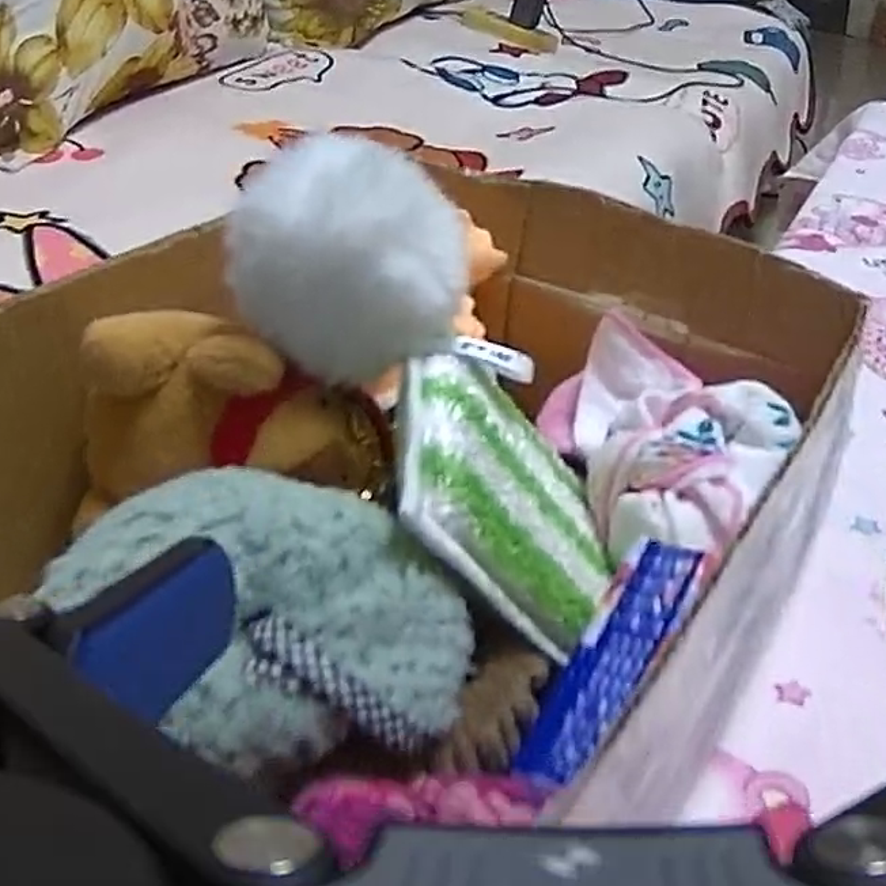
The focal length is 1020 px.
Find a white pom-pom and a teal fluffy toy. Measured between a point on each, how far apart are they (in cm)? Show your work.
White pom-pom: pixel (332, 242), depth: about 23.7 cm
Teal fluffy toy: pixel (291, 580), depth: about 19.0 cm
Difference across the image: about 6.9 cm
Depth difference = 23.7 - 19.0 = 4.7 cm
Straight-line distance = sqrt(difference across the image^2 + depth difference^2) = sqrt(6.9^2 + 4.7^2) = 8.3 cm
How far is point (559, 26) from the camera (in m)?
1.551
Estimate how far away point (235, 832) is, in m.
0.061
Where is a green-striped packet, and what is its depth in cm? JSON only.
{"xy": [493, 499], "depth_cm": 22.6}
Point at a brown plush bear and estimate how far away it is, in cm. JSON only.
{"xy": [166, 371], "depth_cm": 24.5}
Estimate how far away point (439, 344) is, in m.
0.255
